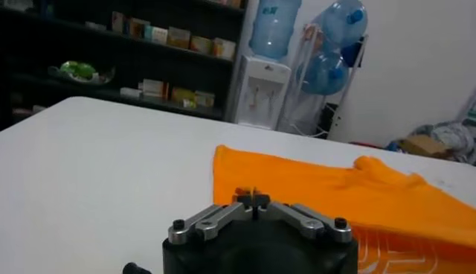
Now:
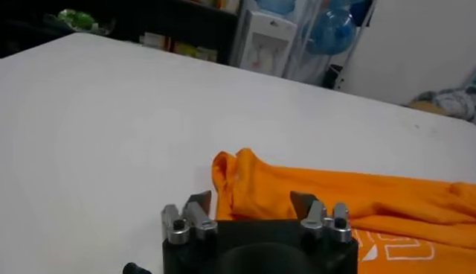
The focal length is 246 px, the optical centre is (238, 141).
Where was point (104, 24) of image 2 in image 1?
[104, 73]
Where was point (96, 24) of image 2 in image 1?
[96, 74]
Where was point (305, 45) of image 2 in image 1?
[300, 85]
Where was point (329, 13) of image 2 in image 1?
[321, 57]
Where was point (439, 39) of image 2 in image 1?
[428, 75]
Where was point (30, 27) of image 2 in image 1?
[33, 79]
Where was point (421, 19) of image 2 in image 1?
[409, 58]
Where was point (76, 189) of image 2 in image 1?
out of view
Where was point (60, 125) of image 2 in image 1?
[35, 223]
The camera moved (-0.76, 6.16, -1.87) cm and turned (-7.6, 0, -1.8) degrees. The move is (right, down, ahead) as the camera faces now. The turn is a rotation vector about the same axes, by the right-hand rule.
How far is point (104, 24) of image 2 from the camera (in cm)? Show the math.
Match in image 1: (104, 73)
Lens distortion: small
Without the rotation = (104, 73) rotated by (7.6, 0, 1.8) degrees = (100, 32)
Disparity in y = 32 - 24 = 8 px, too small to triangulate
Depth ≈ 169.0 cm
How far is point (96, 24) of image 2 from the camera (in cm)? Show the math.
Match in image 1: (96, 74)
Lens distortion: small
Without the rotation = (96, 74) rotated by (7.6, 0, 1.8) degrees = (92, 33)
Disparity in y = 33 - 24 = 9 px, too small to triangulate
Depth ≈ 150.4 cm
